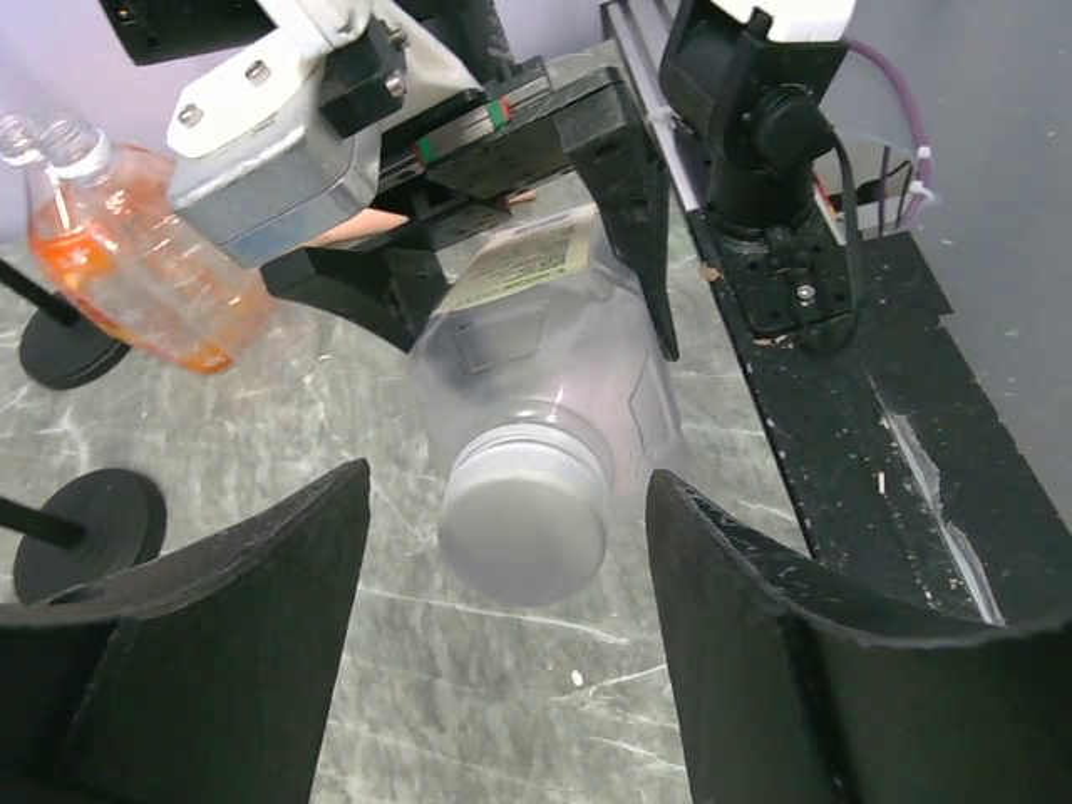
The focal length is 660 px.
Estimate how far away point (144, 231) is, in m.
0.359
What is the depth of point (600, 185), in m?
0.195
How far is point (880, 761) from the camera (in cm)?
5.6
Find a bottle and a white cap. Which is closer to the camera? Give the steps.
Bottle: at (541, 377), depth ≈ 16.9 cm
White cap: at (526, 503), depth ≈ 14.4 cm
Compare the depths: 14.4 < 16.9
Answer: white cap
